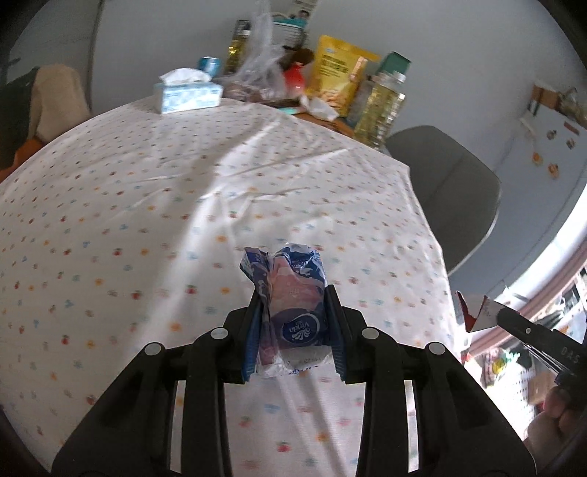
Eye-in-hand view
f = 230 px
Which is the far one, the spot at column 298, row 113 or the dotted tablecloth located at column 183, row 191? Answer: spot at column 298, row 113
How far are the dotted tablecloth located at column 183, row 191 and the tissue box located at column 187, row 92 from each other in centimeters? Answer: 30
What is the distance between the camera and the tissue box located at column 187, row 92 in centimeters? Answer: 35
